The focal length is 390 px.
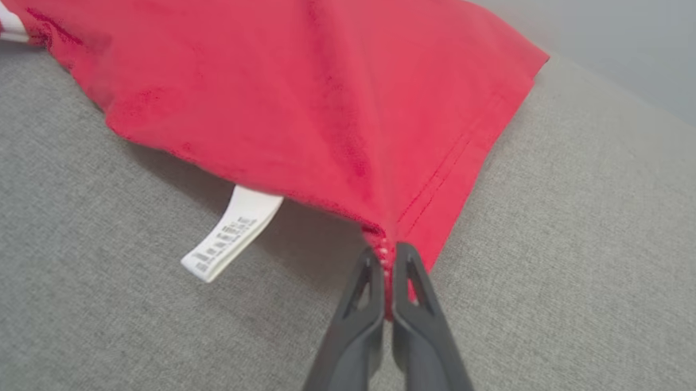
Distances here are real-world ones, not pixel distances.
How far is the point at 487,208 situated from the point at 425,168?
38 mm

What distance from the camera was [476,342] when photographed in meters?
0.152

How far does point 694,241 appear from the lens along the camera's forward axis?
0.211 m

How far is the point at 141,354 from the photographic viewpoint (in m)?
0.138

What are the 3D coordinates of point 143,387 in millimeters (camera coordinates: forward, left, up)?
(133, 69, -65)

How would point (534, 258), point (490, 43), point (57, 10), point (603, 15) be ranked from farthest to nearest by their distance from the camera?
point (603, 15), point (490, 43), point (57, 10), point (534, 258)

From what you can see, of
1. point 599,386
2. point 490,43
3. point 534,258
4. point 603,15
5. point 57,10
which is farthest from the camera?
point 603,15

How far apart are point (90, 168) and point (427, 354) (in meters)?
0.170

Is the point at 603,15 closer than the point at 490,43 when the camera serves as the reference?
No

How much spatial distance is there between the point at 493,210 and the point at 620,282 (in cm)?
7.3

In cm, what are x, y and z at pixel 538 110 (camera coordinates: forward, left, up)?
(26.1, -13.0, 5.8)

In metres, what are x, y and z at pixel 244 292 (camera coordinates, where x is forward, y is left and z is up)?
(0.152, 0.039, -0.037)

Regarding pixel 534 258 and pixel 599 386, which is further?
pixel 534 258

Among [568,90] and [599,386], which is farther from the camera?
[568,90]

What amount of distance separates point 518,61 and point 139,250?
25.7 cm

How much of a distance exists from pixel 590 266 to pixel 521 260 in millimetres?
39

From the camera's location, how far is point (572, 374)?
150mm

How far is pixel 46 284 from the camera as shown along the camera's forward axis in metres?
0.150

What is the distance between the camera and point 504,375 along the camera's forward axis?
14.7 cm

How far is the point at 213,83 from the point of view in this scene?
0.658 ft

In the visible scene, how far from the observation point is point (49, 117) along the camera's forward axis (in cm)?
19.0

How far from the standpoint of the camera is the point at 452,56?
0.250 meters

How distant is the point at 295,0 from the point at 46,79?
14.2 centimetres
